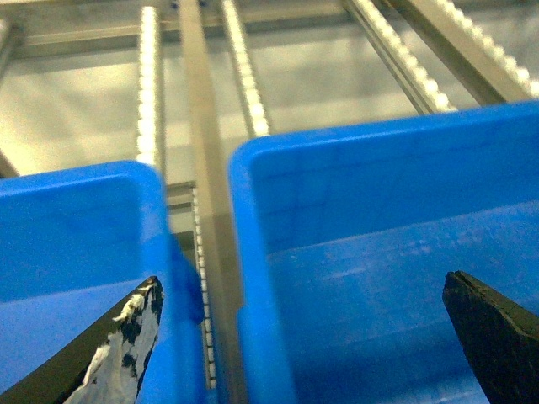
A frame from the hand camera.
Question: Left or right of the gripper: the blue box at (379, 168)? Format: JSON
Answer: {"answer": "right"}

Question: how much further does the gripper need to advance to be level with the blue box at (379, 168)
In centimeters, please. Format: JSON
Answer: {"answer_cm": 18.4}

